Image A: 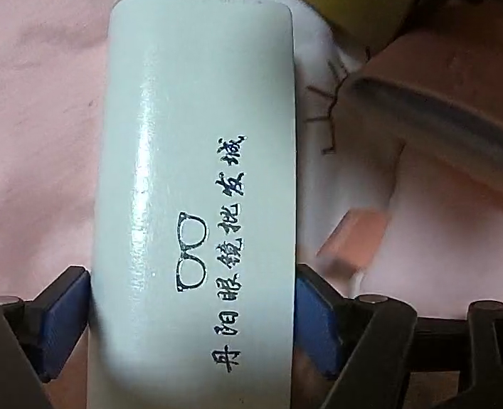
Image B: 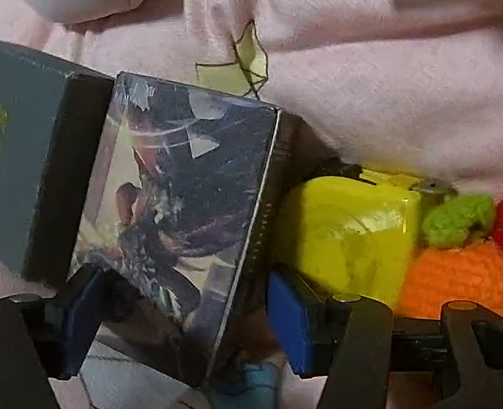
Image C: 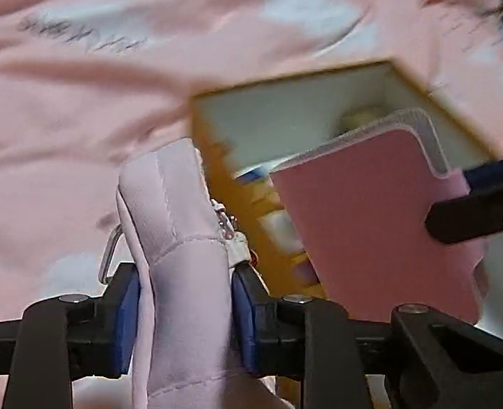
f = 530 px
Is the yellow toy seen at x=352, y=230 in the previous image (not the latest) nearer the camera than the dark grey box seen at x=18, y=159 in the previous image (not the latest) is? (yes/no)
Yes.
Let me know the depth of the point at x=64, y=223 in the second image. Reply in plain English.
In camera coordinates, the point at x=64, y=223 in the second image has a depth of 16.9 centimeters.
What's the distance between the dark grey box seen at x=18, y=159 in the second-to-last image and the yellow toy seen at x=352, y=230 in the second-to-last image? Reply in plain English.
The vector from the dark grey box seen at x=18, y=159 in the second-to-last image to the yellow toy seen at x=352, y=230 in the second-to-last image has a length of 10.9 centimeters.
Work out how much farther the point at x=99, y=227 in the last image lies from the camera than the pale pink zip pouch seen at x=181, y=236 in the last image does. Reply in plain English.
Along the optical axis, the point at x=99, y=227 in the last image is offset behind the pale pink zip pouch seen at x=181, y=236 in the last image by 21.4 centimeters.
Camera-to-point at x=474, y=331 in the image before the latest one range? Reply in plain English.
The depth of the point at x=474, y=331 in the image before the latest one is 9.5 centimeters.
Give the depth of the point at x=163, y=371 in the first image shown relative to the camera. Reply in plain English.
Relative to the camera, the point at x=163, y=371 in the first image shown sits at a depth of 12.5 centimeters.
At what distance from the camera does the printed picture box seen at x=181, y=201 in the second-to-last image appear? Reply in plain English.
The printed picture box seen at x=181, y=201 in the second-to-last image is at a depth of 15.1 centimeters.
